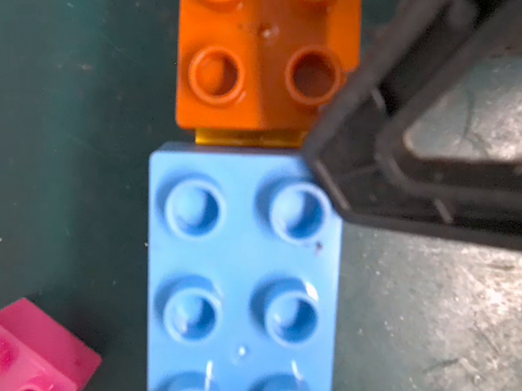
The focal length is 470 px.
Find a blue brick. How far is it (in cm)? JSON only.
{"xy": [243, 221], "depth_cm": 8.0}
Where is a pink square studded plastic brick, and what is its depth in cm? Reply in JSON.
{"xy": [21, 374], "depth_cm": 12.6}
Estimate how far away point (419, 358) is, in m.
0.134
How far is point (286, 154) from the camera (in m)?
0.080
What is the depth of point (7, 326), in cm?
12.9
